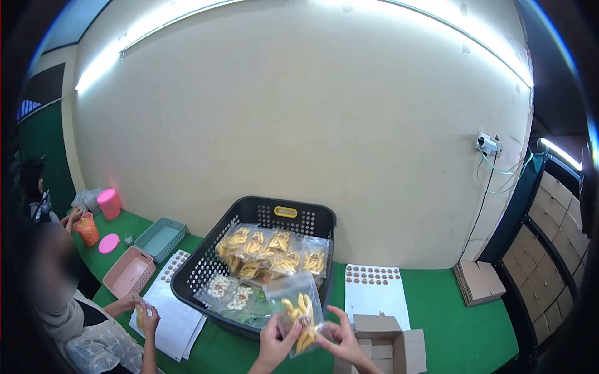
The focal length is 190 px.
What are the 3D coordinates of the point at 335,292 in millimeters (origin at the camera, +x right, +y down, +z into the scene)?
(152, 472, 781)

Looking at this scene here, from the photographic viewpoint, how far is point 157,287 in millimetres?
640

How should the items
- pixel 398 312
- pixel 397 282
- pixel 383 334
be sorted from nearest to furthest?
pixel 383 334 < pixel 398 312 < pixel 397 282

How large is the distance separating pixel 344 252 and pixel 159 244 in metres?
1.026

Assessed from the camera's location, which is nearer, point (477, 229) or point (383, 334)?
point (383, 334)

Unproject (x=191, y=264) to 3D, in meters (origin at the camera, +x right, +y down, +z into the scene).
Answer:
(-0.354, 0.236, 0.499)

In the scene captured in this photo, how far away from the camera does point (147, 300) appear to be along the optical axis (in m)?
0.550

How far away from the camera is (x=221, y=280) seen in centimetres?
59.0

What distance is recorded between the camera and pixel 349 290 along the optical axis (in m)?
0.800

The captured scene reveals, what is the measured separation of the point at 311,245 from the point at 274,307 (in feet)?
1.289

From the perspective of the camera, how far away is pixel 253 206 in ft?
2.783

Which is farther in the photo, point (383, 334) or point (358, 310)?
point (358, 310)

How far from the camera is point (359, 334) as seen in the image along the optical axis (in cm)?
52.4

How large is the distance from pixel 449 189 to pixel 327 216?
595mm

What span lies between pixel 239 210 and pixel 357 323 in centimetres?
67.2

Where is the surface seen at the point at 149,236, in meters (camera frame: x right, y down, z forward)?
(-0.954, 0.292, 0.877)

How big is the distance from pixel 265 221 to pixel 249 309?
43.1 centimetres

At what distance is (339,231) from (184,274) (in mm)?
688

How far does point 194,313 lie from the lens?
58.6cm

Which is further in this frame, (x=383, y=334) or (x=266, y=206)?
(x=266, y=206)

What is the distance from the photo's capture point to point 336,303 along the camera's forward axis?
731 mm

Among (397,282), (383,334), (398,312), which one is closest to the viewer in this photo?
(383,334)

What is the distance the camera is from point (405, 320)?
2.021 ft
